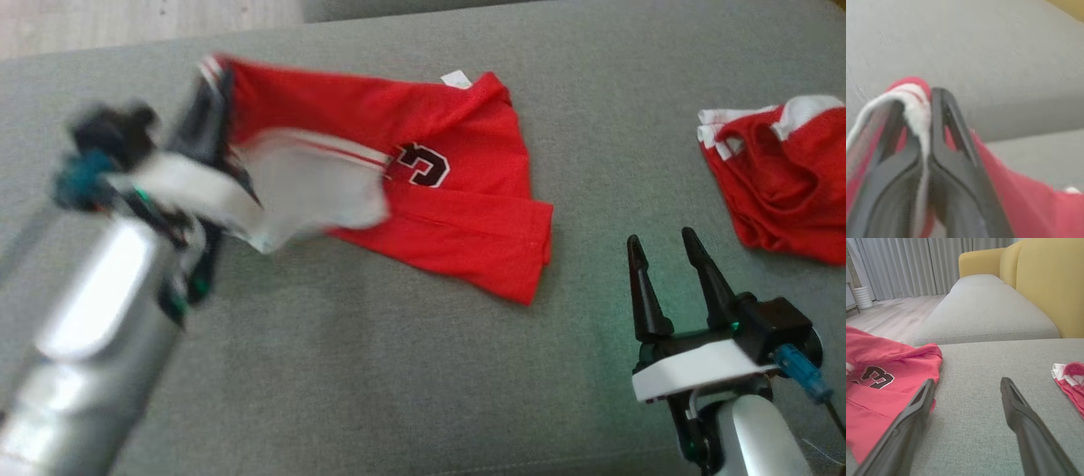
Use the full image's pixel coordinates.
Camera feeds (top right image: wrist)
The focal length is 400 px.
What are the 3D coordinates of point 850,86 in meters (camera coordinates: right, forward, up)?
(-0.170, 0.576, 0.049)

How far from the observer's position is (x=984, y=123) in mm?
559

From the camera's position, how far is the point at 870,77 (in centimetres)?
57.2

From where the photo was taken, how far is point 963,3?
801mm

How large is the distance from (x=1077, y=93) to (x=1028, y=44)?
0.125 metres

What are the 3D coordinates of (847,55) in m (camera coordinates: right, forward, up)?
(-0.193, 0.632, 0.104)

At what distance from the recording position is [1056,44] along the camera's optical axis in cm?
70.9

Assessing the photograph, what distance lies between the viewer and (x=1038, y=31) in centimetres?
73.5

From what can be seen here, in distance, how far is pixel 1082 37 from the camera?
762mm

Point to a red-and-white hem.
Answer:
[913,95]

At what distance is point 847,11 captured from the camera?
757 millimetres

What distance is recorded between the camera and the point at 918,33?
66.5cm
